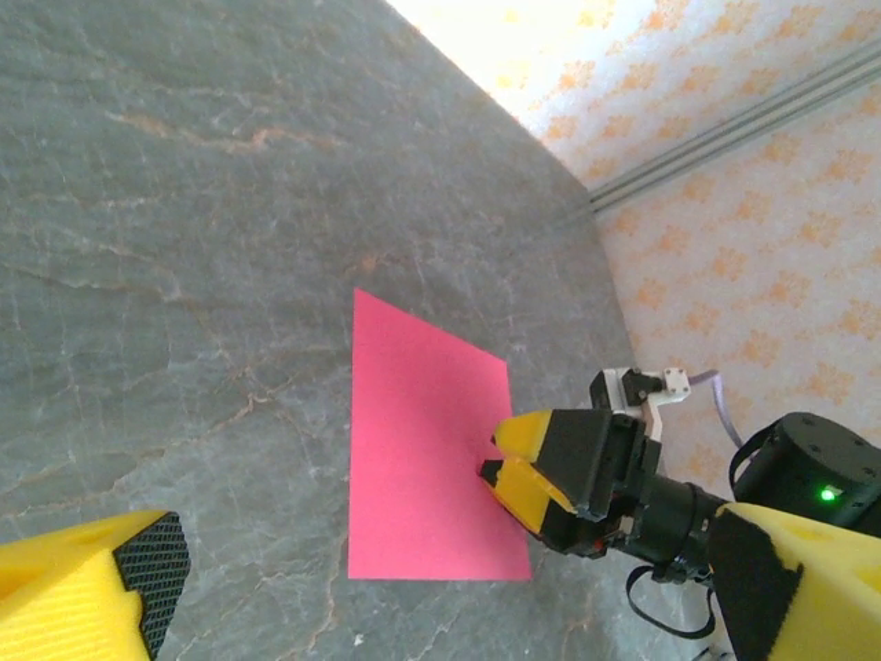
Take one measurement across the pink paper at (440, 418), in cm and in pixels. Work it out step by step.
Physical span ≈ 18.8 cm
Edge pixels: (439, 578), (441, 330)
Apparent span = √((441 - 439)² + (578 - 330)²) = 248 px
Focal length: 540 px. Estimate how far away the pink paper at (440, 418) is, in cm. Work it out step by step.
Depth = focal length × physical span / apparent span = 540 × 18.8 / 248 = 40.9 cm
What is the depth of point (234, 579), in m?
0.251
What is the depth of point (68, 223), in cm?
24.7
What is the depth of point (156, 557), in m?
0.088
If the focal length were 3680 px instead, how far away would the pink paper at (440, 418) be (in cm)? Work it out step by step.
Depth = focal length × physical span / apparent span = 3680 × 18.8 / 248 = 279.0 cm
